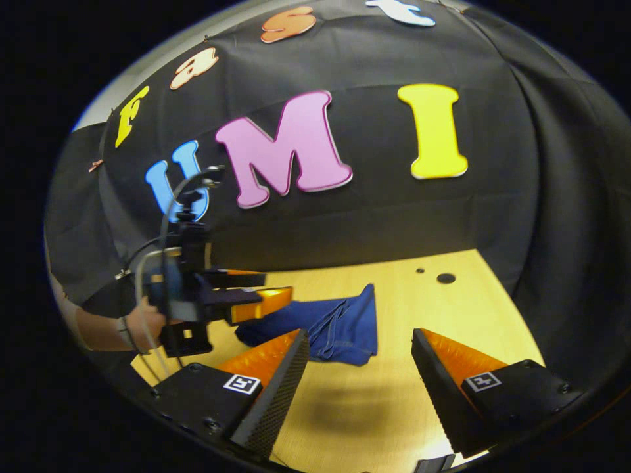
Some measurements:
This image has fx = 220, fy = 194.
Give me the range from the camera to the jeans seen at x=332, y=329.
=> 41.0 cm
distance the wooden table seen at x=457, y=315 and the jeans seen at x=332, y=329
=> 27.3 cm
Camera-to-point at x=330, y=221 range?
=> 61.0 cm
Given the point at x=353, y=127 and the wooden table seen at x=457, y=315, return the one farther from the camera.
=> the point at x=353, y=127
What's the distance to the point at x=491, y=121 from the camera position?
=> 33.7 cm
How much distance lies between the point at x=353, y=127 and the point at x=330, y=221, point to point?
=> 30.7 cm
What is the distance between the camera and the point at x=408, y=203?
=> 51.9 cm
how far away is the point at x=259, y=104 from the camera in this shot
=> 49.5 cm
